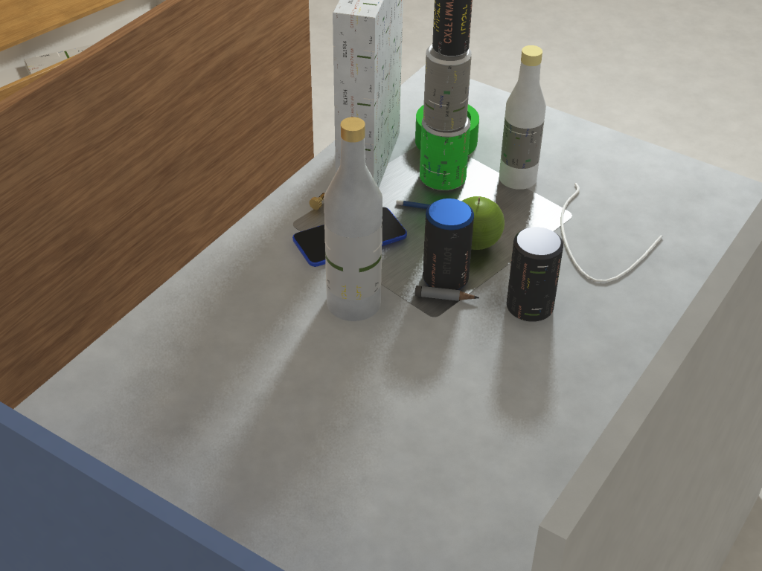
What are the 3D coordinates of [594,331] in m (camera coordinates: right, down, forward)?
(0.293, 0.063, 1.601)

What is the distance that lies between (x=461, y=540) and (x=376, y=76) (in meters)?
0.680

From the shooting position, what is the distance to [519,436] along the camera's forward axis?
57.56 inches

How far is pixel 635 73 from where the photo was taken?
339.1cm

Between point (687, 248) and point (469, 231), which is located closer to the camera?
point (469, 231)

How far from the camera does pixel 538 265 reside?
5.046ft

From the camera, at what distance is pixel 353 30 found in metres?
1.608

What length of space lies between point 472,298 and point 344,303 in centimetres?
18.2

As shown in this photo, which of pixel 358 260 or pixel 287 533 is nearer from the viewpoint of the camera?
pixel 287 533

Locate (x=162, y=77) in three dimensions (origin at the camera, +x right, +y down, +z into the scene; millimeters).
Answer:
(-358, -341, 1915)

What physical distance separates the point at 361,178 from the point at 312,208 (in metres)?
0.327

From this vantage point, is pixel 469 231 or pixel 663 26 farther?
pixel 663 26

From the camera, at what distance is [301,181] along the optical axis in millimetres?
1842

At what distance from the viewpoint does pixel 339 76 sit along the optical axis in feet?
5.459

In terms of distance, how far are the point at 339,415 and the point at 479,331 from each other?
242 millimetres

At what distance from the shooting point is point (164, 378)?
1527 mm

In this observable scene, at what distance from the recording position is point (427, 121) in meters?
1.755
